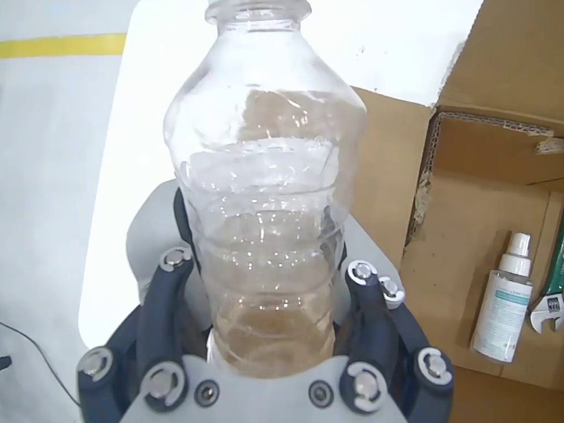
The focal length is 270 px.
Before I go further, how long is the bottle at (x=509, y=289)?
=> About 14.1 centimetres
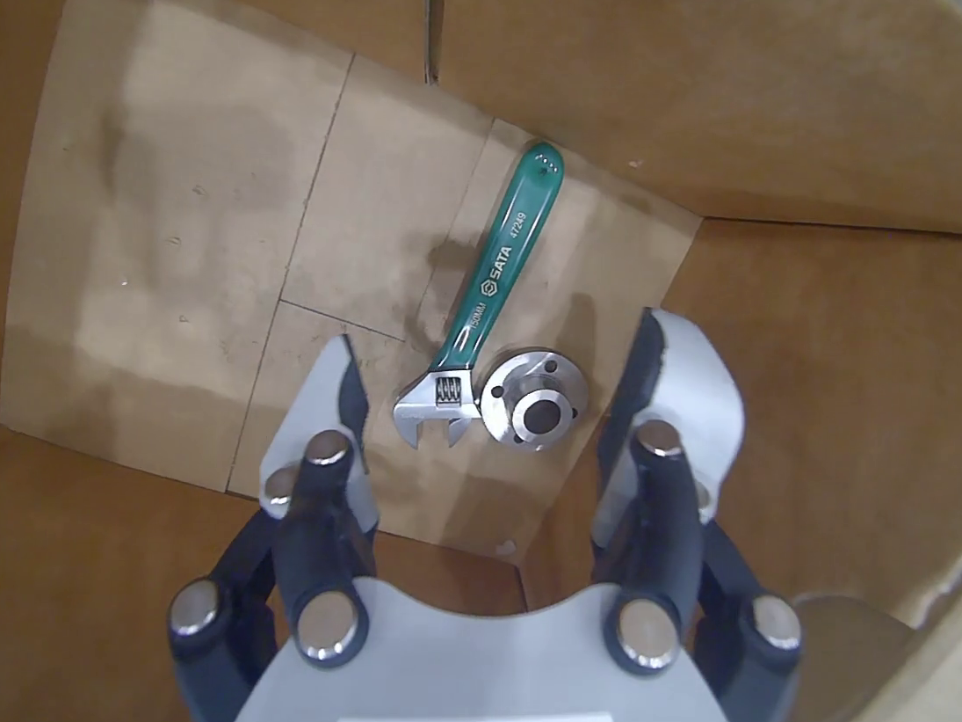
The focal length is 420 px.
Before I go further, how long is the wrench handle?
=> About 11.1 centimetres
